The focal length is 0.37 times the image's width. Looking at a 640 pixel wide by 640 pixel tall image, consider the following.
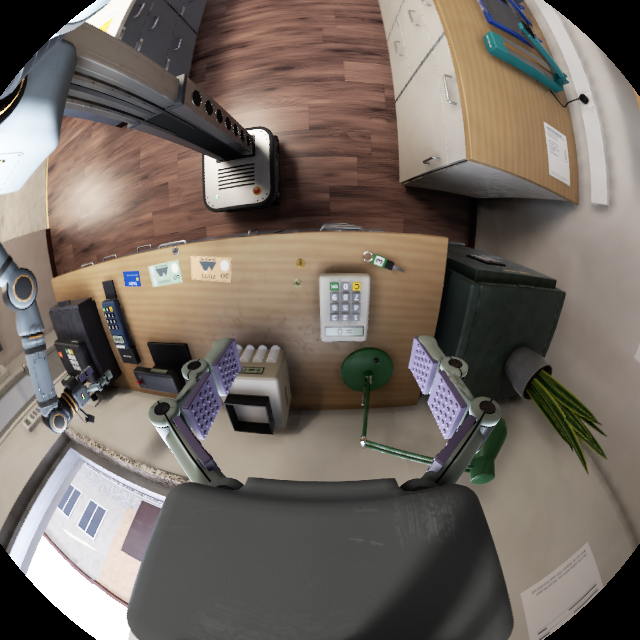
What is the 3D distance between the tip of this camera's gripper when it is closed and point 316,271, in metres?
0.48

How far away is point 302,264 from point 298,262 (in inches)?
0.45

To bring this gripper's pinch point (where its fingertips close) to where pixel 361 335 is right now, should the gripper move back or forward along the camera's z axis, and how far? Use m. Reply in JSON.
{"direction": "forward", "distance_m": 0.496}

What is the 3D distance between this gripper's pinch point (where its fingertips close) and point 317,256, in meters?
0.48

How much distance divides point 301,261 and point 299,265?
0.01 meters

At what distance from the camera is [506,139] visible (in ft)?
1.29

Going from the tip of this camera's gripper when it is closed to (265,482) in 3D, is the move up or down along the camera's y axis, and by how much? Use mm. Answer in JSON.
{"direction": "down", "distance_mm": 20}

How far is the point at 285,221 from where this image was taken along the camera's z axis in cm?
135.2

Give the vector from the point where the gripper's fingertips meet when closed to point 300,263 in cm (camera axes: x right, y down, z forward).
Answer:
(-5.3, -16.4, 45.1)

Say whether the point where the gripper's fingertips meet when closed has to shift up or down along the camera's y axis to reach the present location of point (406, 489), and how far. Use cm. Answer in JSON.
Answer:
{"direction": "down", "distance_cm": 2.7}

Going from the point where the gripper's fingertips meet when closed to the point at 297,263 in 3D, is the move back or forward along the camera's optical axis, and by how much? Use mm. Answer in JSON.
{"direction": "forward", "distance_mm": 451}

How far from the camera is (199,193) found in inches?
49.62

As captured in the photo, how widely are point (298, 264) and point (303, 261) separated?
1.5cm

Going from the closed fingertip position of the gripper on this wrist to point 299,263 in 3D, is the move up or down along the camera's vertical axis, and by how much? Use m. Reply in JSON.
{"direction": "up", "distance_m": 0.164}

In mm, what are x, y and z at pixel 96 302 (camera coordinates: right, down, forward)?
(-909, -71, 648)

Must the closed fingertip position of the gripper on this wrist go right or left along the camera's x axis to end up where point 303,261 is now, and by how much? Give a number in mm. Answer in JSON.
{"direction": "left", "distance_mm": 45}

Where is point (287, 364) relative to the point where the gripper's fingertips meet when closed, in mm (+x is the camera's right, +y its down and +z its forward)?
(-105, 120, 586)

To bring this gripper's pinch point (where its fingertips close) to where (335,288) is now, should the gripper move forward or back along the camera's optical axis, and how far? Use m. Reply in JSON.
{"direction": "forward", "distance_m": 0.437}

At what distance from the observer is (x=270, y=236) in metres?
0.56

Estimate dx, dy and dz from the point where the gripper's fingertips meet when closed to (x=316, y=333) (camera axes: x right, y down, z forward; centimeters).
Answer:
(-1.3, 1.9, 53.7)
